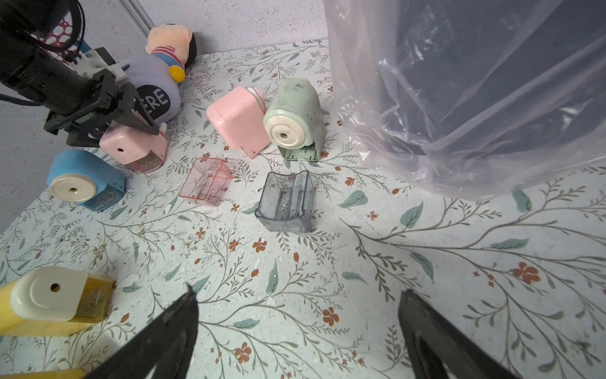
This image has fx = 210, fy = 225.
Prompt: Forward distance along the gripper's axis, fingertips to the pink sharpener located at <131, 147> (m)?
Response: Roughly 0.269 m ahead of the tips.

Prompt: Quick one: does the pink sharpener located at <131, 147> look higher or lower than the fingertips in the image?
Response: The pink sharpener located at <131, 147> is higher in the image.

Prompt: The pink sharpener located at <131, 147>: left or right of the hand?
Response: For the pink sharpener located at <131, 147>, it's left.

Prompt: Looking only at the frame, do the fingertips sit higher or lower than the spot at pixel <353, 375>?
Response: In the frame, the fingertips appear higher than the spot at pixel <353, 375>.

